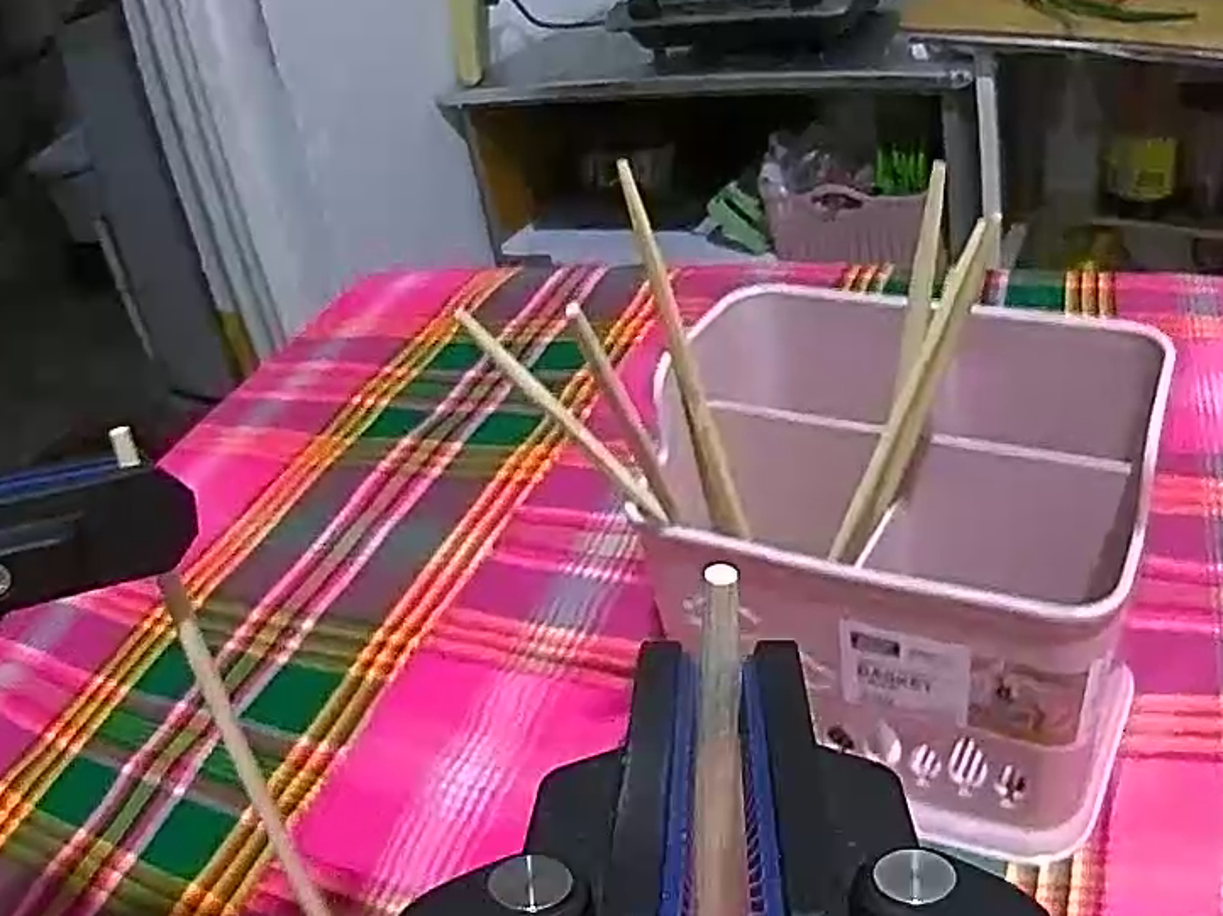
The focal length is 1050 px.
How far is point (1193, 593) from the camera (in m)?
0.382
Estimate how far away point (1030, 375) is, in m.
0.316
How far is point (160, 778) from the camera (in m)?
0.374
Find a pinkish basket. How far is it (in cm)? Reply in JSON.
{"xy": [812, 227], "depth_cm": 132.6}
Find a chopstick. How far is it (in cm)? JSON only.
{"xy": [661, 510], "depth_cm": 30.7}
